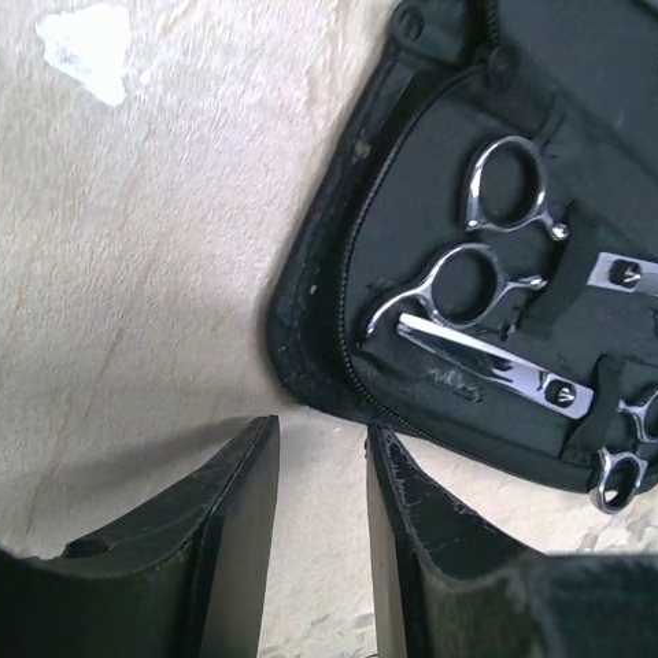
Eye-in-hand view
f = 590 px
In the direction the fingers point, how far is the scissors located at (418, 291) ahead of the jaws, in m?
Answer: 0.031 meters
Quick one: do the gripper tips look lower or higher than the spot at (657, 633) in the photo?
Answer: higher
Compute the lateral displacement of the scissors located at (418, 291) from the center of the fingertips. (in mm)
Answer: right by 25 millimeters
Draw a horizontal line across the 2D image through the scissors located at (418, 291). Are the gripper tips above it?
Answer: no
